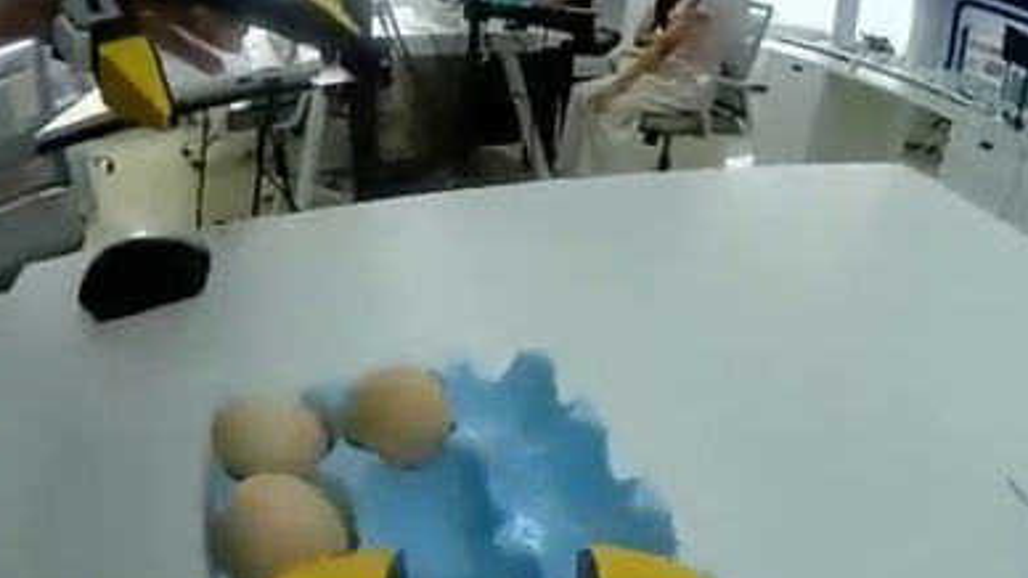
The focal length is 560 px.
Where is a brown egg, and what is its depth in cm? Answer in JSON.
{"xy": [398, 417], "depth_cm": 19.1}
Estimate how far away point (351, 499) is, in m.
0.170
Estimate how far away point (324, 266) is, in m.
0.371
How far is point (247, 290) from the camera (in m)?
0.342
